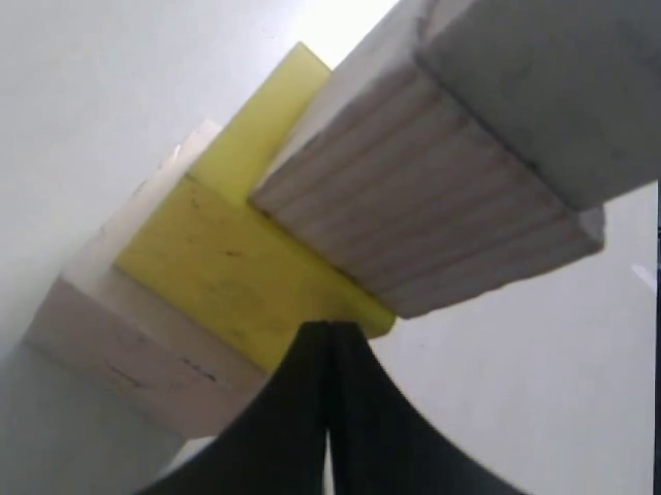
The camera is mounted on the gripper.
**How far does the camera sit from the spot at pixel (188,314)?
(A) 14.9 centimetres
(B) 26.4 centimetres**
(A)

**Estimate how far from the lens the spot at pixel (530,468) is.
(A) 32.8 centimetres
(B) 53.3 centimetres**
(A)

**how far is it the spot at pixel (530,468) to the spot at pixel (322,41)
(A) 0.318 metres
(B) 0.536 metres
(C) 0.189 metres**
(A)

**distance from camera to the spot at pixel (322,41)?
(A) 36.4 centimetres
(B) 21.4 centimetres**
(A)

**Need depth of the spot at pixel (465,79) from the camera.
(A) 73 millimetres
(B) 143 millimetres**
(A)

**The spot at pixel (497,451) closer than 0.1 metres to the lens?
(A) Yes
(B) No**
(B)

